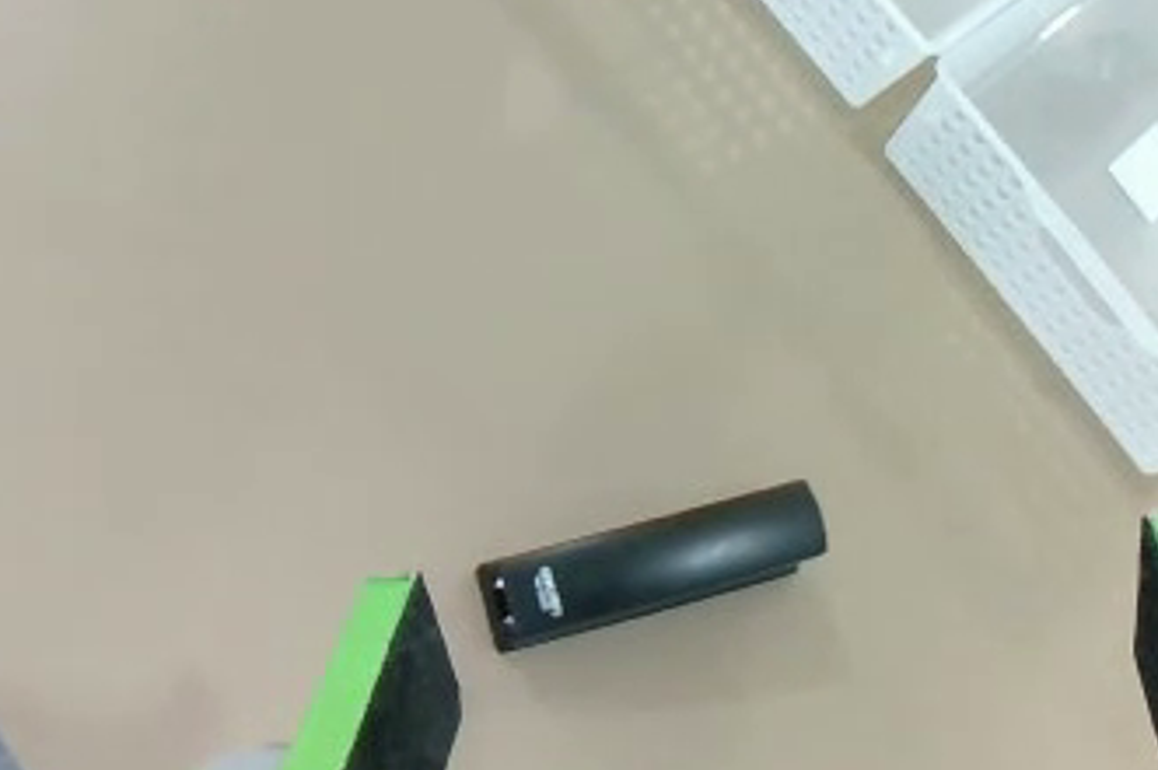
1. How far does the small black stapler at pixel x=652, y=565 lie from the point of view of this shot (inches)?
16.4 inches
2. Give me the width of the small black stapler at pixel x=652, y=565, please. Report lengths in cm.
3.1 centimeters
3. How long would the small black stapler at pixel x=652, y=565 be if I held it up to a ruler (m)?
0.119 meters
